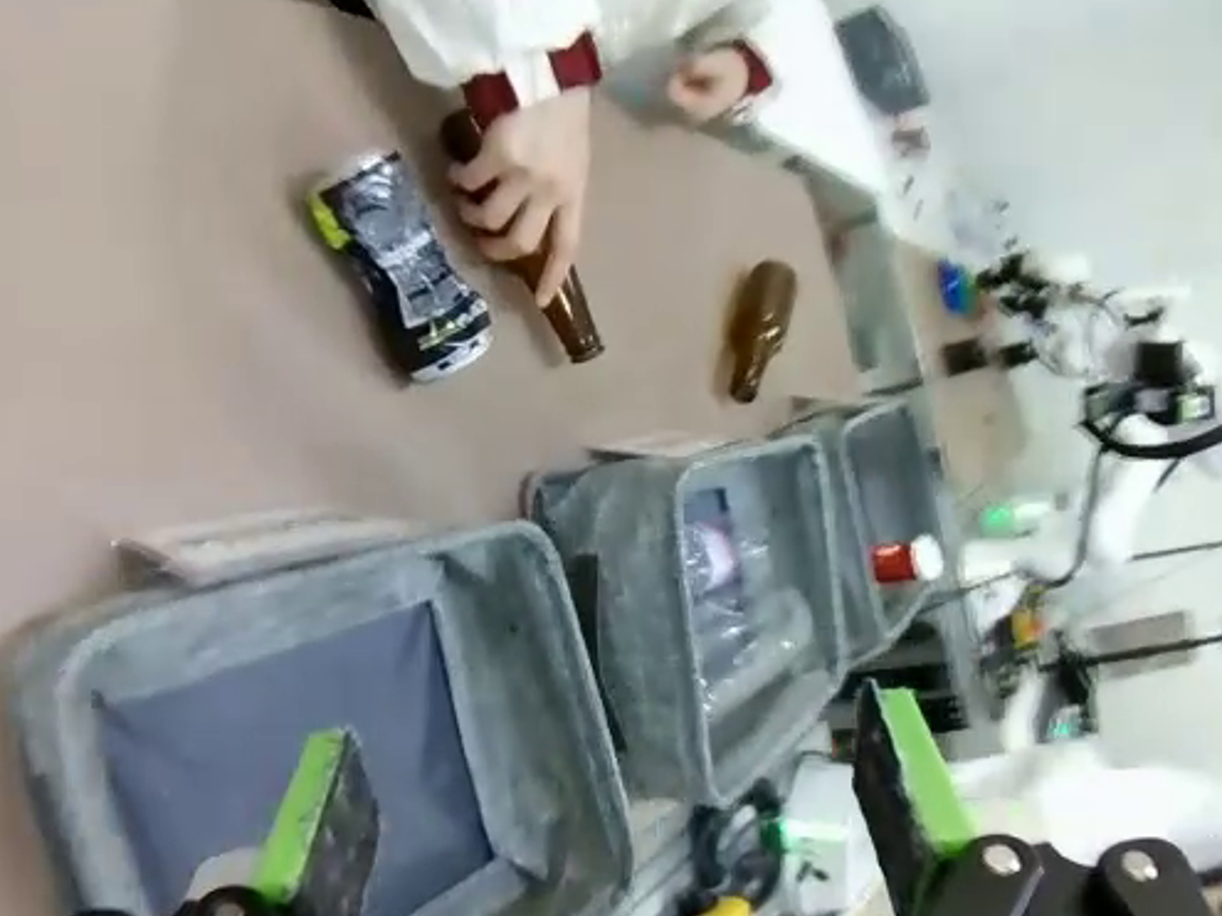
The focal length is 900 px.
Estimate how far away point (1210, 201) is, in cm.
292.4
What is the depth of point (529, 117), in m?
0.519
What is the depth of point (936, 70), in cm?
344.5
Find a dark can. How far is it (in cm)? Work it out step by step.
Location: (406, 265)
Edges: (344, 165), (457, 368)
Span in pixels = sqrt((457 - 344)^2 + (368 - 165)^2) = 232 px
Real span ≈ 12.9 cm
Depth = focal length * real span / span in pixels = 900 * 12.9 / 232 = 50.0 cm
